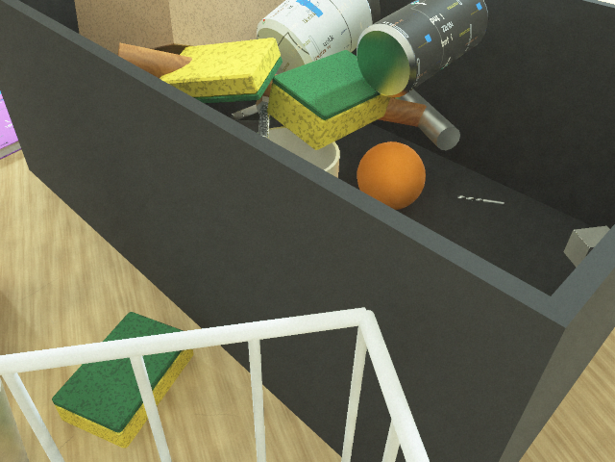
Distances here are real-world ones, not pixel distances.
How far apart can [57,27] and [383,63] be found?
265 millimetres

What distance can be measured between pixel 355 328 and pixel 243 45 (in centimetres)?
30.1

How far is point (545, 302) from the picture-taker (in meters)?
0.208

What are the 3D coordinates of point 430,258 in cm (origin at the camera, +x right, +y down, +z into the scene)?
(5.2, 1.2, 23.2)

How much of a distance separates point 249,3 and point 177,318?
0.346 metres

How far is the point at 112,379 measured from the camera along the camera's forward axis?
0.401 metres

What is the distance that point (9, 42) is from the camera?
0.498m

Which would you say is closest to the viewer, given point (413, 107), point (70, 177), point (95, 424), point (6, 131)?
point (95, 424)

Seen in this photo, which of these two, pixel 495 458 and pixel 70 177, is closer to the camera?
pixel 495 458

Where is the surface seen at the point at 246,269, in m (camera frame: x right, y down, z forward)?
(-0.041, 0.025, 0.361)

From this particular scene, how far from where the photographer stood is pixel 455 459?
0.287 metres

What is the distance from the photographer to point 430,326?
9.95 inches

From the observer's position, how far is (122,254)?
54.2 cm

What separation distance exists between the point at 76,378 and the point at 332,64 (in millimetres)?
352

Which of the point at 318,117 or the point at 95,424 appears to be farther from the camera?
the point at 318,117

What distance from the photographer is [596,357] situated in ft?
1.510

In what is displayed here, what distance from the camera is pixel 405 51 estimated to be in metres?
0.448
